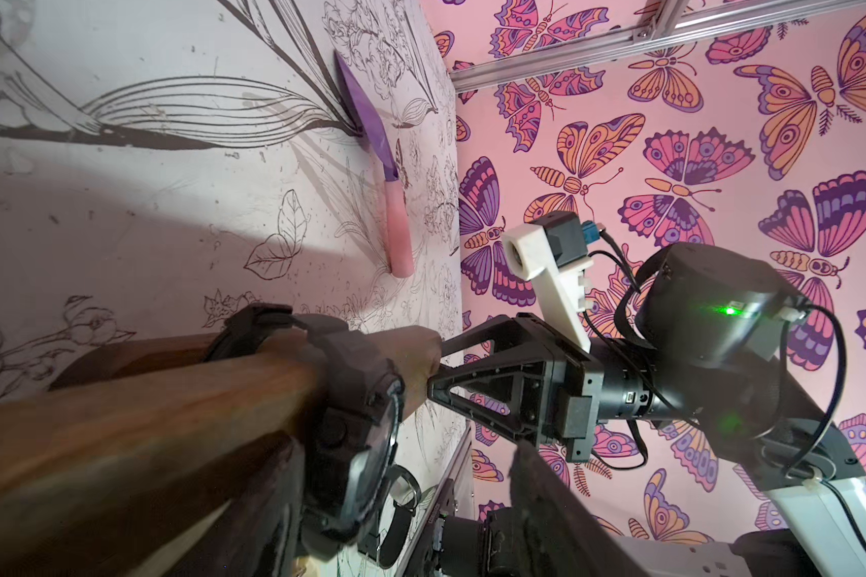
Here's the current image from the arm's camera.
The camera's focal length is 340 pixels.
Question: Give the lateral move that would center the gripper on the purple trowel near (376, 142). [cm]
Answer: 2.9cm left

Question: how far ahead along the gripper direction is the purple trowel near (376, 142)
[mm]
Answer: Around 255mm

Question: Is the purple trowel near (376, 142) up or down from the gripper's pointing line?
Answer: Up

